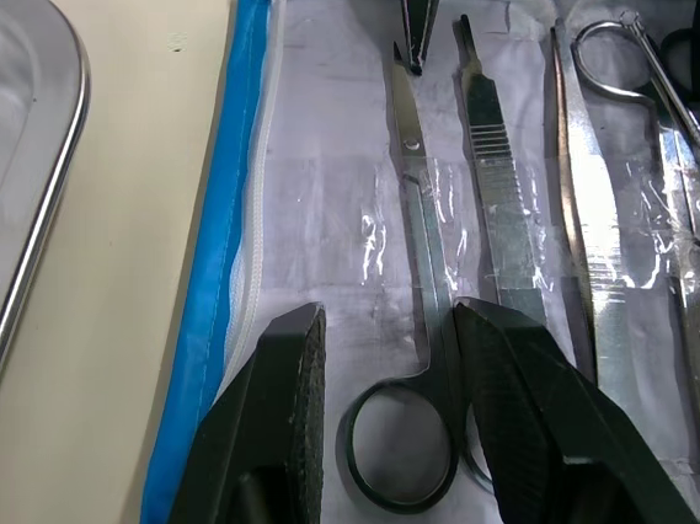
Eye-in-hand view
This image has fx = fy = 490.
i need the depth for pixel (17, 299)
I need it in mm. Roughly is fine.
The distance between the camera and pixel (17, 299) comes out to 94 mm.
i need the depth for pixel (87, 9)
I need it in mm. Roughly is fine.
The distance between the camera and pixel (87, 9) comes out to 157 mm.
i need the depth for pixel (145, 256)
I need it in mm. Roughly is fine.
The distance between the camera and pixel (145, 256) comes out to 122 mm.
i need the depth for pixel (14, 188)
I need it in mm. Roughly is fine.
The distance between the camera and pixel (14, 188) comes out to 105 mm.
i need the depth for pixel (492, 170)
I need it in mm. Roughly is fine.
The distance between the camera and pixel (492, 170) comes out to 121 mm.
i need the depth for pixel (528, 225)
I need it in mm. Roughly is fine.
The distance between the camera and pixel (528, 225) comes out to 114 mm.
Give me the range from the camera to pixel (272, 101). I need it in mm. Roughly is fine.
The estimated depth of pixel (272, 101) from the camera is 129 mm.
What's the distance between pixel (87, 9) and pixel (14, 188), in mm? Roughly is fine.
A string stretched from pixel (87, 9) to pixel (14, 188) would measure 85 mm.
